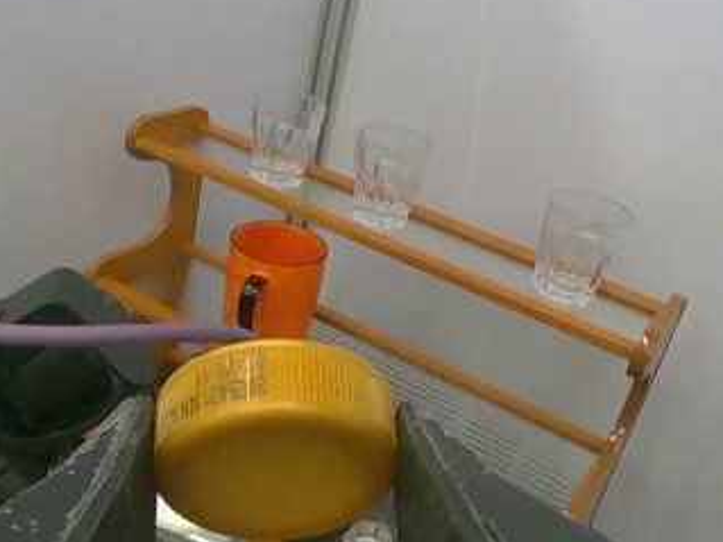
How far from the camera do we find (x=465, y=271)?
68.4cm

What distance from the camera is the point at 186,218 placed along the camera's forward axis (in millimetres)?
913

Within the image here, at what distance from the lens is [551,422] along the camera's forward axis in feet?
2.537

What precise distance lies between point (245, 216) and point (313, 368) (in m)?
0.854

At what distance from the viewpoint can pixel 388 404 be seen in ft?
0.448

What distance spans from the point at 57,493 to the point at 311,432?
38mm

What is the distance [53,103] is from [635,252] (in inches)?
22.30

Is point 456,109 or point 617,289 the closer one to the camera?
point 617,289

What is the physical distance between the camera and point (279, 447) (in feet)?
0.411

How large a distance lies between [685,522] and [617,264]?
24.7 cm

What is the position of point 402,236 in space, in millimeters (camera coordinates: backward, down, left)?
(-747, -28, -33)

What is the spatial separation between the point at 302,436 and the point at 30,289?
31.1 centimetres

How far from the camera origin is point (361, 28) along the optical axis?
1019 mm

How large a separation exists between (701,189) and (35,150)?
614mm

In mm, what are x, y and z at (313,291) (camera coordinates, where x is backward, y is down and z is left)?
(-784, 18, 43)

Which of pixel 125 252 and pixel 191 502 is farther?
pixel 125 252

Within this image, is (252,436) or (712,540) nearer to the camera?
(252,436)

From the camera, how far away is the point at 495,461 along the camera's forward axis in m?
0.725

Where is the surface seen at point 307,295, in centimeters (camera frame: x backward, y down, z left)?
(-78.1, 2.2, 4.9)

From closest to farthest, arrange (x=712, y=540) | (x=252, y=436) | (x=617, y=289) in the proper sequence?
(x=252, y=436) < (x=617, y=289) < (x=712, y=540)

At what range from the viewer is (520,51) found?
2.877 feet

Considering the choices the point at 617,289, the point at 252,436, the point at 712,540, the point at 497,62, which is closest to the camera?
the point at 252,436

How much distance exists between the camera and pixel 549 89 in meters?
0.859
